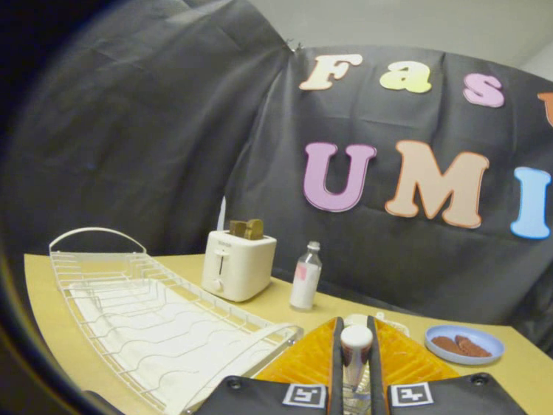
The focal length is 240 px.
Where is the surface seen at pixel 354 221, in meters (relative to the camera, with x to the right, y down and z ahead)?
(0.291, 0.058, 0.869)

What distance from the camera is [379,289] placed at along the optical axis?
2.575 ft

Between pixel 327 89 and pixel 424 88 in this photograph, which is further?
pixel 327 89

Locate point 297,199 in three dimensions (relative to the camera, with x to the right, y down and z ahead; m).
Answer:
(0.085, -0.037, 1.005)

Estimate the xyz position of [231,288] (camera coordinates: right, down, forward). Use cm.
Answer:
(-11.3, 20.2, 52.0)

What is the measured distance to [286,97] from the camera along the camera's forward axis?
1.139 metres

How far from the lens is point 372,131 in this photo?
894 mm

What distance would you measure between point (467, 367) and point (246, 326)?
44.7cm

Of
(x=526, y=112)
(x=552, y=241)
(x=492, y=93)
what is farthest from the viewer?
(x=492, y=93)

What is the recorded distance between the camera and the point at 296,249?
0.979 m

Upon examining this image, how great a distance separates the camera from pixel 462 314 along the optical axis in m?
0.561

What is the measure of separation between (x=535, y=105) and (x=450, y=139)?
1.831 ft

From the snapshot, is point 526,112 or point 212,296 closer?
point 212,296

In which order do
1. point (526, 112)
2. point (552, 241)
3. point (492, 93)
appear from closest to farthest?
point (552, 241), point (526, 112), point (492, 93)

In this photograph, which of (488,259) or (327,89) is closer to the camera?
(488,259)

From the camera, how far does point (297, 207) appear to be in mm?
1000

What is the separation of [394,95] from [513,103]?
568 millimetres

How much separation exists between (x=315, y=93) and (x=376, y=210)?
75.8 centimetres

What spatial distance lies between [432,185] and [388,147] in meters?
0.247

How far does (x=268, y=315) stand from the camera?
0.501 metres

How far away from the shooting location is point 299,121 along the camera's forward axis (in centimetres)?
109.7

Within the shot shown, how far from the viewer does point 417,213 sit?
2.431 ft

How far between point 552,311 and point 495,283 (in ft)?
0.959
